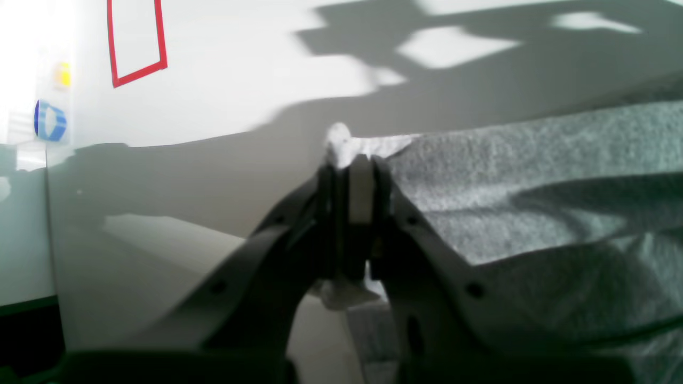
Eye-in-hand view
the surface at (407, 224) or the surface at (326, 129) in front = surface at (407, 224)
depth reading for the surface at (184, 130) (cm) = 29.5
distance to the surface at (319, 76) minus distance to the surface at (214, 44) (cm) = -4.8
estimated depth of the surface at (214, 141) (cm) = 28.0
